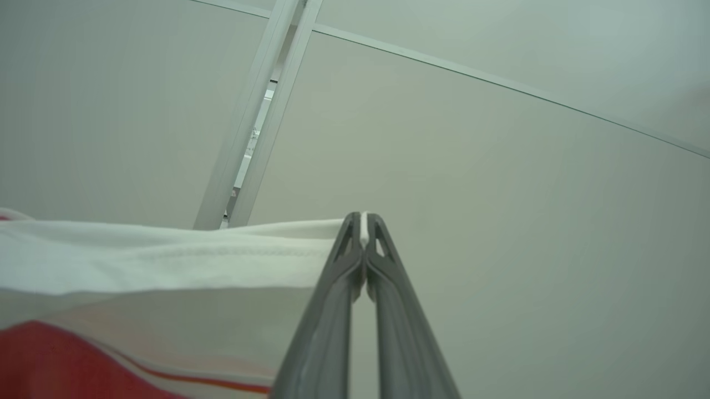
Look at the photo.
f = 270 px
Please give distance of the surface at (188, 92) from the surface at (427, 259).
(a) 0.51 m
(b) 1.03 m
=> (a)
How far away from the viewer does the surface at (578, 50) sit?
(a) 0.50 m
(b) 0.35 m
=> (a)
Between the surface at (630, 307) and the surface at (634, 60), how far is it?
(a) 0.95 m
(b) 1.96 m
(c) 0.22 m
(d) 0.46 m
=> (d)
i need the depth for the surface at (634, 60)
(a) 0.17 m
(b) 0.10 m
(c) 0.49 m
(d) 0.29 m
=> (c)
